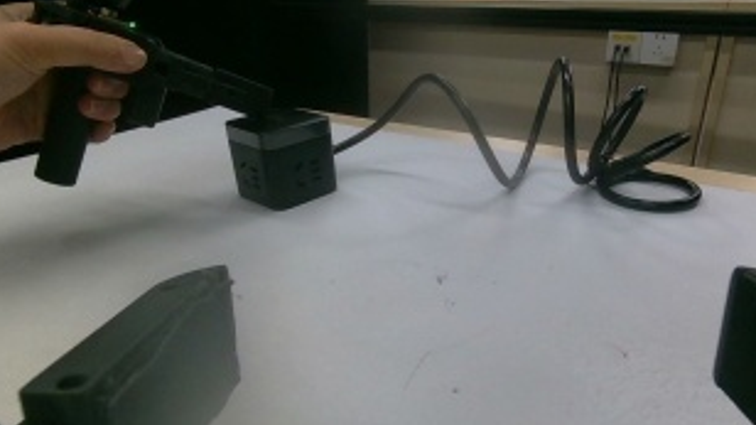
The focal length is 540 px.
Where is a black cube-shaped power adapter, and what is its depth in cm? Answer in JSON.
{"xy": [281, 141], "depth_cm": 36.1}
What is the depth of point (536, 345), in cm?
24.0
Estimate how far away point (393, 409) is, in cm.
20.8
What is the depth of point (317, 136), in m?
0.378
